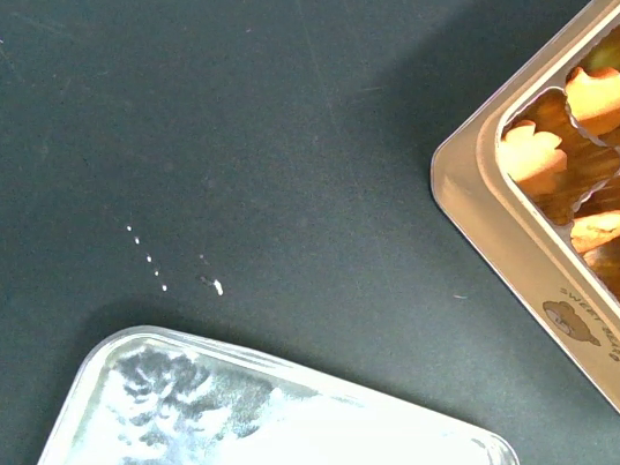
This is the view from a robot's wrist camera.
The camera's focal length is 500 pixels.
For this image, determine the depth of the point at (x=472, y=143). Round it.
Looks like 18cm.
Measure the point at (x=472, y=143) to the point at (x=4, y=389), straight line. Round it.
19cm or so.
Estimate depth: the point at (x=225, y=417). Round it.
The depth is 20cm.
